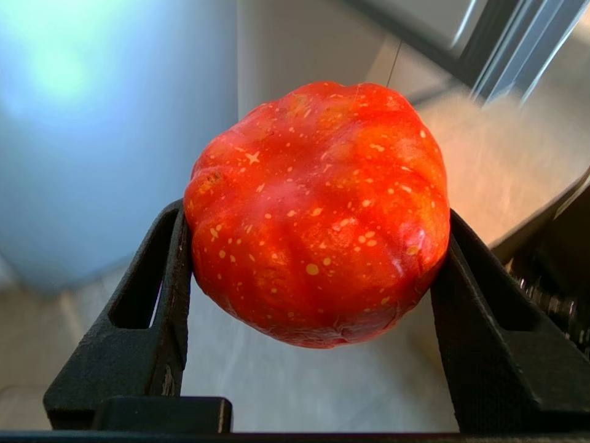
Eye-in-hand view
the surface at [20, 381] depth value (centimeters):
91.9
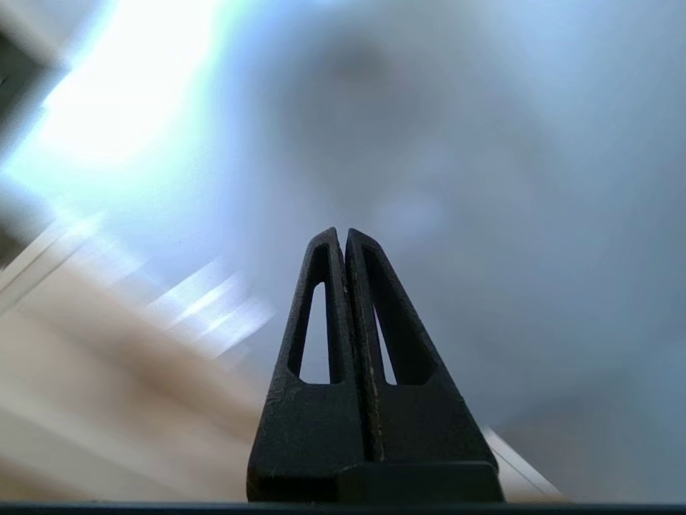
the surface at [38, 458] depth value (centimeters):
107.3
